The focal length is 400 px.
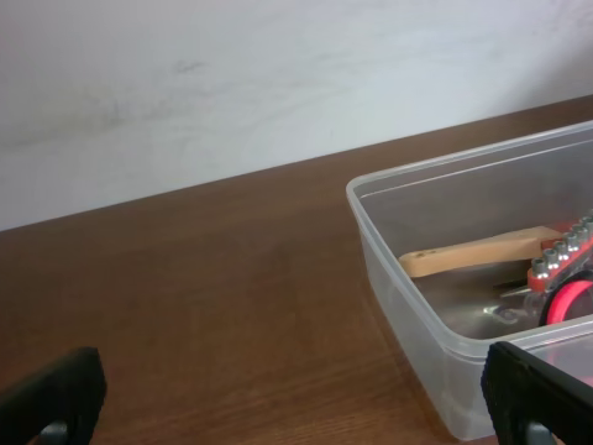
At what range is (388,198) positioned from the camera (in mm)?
333

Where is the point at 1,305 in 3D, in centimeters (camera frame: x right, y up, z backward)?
(-32.6, -9.2, -43.9)

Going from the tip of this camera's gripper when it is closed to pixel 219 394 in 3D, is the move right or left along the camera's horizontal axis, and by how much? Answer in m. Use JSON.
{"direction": "left", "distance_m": 0.056}

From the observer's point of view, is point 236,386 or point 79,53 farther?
point 79,53

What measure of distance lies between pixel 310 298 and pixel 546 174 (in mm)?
235

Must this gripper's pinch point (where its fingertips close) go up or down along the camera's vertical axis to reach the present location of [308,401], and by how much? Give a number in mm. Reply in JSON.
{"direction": "down", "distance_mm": 90}

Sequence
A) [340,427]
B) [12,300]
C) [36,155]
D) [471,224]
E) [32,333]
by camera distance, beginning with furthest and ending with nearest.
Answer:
[36,155] > [12,300] > [32,333] > [471,224] > [340,427]

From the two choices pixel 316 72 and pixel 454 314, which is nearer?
pixel 454 314

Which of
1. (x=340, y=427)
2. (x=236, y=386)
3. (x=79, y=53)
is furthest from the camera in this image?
(x=79, y=53)

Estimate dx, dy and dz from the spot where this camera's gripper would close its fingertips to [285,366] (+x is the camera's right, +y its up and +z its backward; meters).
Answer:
(-0.007, -0.076, -0.210)

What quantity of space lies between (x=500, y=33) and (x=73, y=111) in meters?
0.62

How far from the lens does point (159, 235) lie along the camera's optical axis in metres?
0.51

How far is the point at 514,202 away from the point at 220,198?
369mm

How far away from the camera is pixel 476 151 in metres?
0.33

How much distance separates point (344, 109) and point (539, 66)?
12.46 inches

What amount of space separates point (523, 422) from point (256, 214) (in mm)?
443

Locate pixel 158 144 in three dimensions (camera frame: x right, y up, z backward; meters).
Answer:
(-0.200, 0.114, -0.581)

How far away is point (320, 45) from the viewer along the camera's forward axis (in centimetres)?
55.2

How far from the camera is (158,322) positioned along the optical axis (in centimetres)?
37.3

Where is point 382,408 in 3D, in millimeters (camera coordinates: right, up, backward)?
(56, -122, -262)

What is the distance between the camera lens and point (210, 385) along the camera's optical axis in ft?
0.99

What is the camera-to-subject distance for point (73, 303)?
1.376 ft

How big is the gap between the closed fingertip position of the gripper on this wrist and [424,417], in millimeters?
198

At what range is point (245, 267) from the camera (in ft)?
1.38

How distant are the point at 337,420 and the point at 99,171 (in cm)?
49.8

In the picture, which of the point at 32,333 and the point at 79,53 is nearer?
the point at 32,333

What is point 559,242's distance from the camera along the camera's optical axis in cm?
27.7
